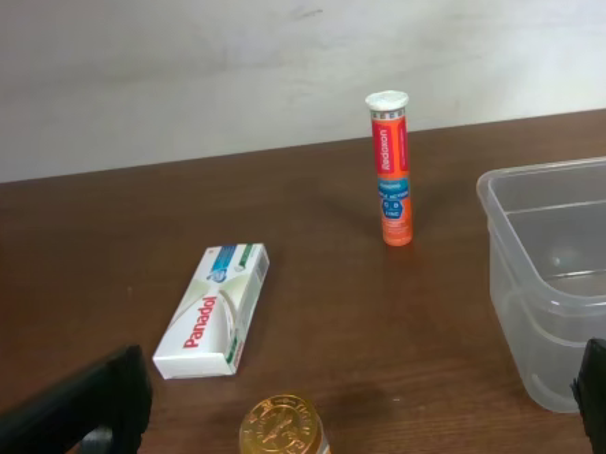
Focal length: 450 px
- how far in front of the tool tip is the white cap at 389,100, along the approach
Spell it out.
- twenty-seven centimetres
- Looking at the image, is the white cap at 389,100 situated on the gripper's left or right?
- right
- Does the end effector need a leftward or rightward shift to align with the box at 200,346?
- left
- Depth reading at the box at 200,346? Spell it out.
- twenty-nine centimetres
